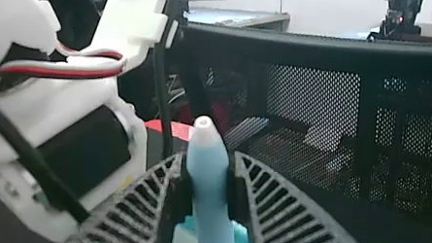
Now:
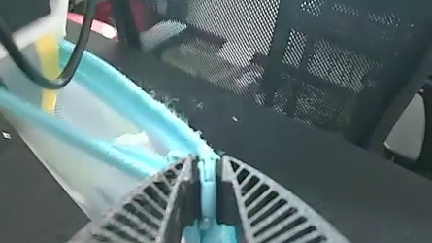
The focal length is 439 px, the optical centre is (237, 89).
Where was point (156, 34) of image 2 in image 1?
[239, 132]
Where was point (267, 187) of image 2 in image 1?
on the gripper
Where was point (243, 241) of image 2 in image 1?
on the gripper
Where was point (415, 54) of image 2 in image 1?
out of view
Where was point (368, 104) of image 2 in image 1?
out of view
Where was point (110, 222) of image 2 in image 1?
on the gripper
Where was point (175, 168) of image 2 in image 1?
on the gripper
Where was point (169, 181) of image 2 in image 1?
on the gripper
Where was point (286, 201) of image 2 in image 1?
on the gripper
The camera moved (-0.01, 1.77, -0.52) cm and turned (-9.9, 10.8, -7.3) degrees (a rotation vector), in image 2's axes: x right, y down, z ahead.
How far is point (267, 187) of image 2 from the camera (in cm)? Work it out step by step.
Same point in image 1: it moves with the camera, so can't triangulate
Depth by eye ≈ 11.5 cm
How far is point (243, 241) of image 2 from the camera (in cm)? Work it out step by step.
Same point in image 1: it moves with the camera, so can't triangulate
Depth by eye ≈ 9.9 cm
